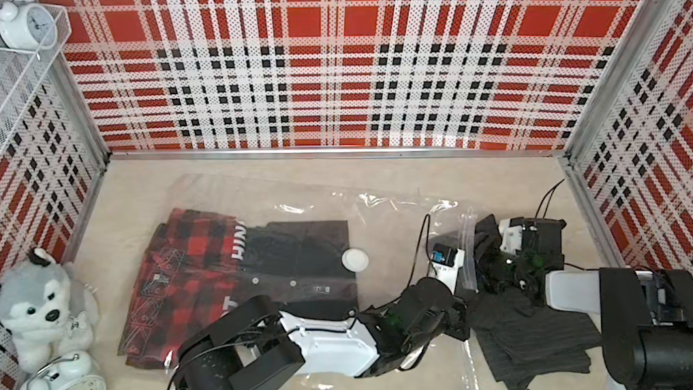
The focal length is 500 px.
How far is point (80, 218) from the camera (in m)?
1.176
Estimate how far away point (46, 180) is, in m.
1.053
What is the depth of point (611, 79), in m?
1.083
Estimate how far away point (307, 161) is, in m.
1.242
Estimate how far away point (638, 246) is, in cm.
104.4
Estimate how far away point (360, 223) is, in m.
1.092
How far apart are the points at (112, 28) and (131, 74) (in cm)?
12.5
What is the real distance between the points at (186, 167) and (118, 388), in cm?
54.5
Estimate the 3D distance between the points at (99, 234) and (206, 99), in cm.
38.9
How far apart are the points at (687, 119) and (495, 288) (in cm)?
46.6
